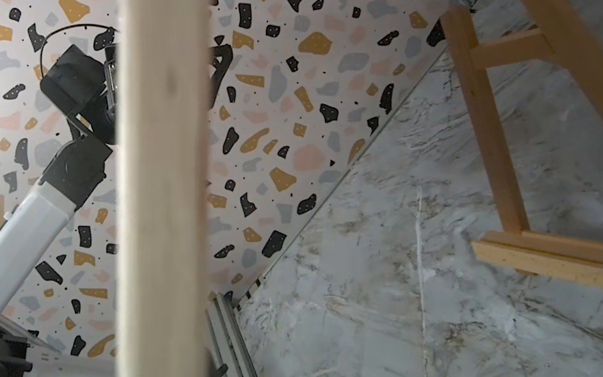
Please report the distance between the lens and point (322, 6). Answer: about 83.7 cm
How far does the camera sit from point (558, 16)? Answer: about 37.5 cm
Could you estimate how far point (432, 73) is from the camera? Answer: about 84.3 cm
